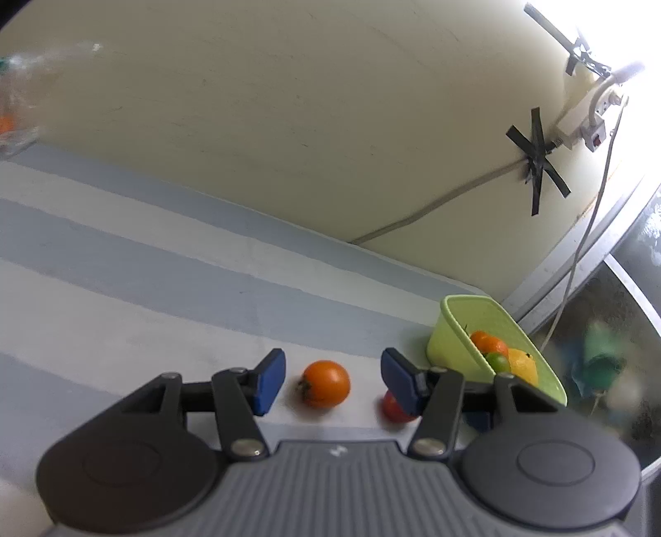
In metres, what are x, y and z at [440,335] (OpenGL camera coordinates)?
(0.091, -0.045, -0.264)

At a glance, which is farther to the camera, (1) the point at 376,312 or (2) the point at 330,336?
(1) the point at 376,312

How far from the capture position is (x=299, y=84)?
246mm

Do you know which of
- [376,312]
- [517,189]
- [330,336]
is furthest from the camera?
[517,189]

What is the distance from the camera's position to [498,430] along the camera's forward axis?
0.059 m

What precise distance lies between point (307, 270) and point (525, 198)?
15.16 inches

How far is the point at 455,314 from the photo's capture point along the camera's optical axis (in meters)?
0.305

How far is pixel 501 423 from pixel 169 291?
0.187 m

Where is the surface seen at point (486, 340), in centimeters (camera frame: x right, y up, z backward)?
(13.7, -5.2, -25.8)

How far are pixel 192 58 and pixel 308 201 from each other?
20.6 cm

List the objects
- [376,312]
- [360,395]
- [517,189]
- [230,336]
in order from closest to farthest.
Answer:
[230,336]
[360,395]
[376,312]
[517,189]

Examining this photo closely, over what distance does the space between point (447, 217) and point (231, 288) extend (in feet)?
1.054

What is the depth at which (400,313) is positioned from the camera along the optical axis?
1.044 ft

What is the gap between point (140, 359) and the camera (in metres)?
0.131

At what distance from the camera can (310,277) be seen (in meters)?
0.277

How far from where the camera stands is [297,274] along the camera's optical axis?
0.887 feet

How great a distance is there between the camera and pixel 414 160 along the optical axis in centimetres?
33.7

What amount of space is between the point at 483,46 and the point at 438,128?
123mm

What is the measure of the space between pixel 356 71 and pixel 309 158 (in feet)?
0.348

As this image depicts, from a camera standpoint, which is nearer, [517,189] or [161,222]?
[161,222]

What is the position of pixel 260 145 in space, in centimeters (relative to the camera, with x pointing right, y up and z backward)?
(-7.9, 14.1, -28.1)

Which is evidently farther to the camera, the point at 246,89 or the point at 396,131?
the point at 396,131

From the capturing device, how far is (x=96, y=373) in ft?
0.357
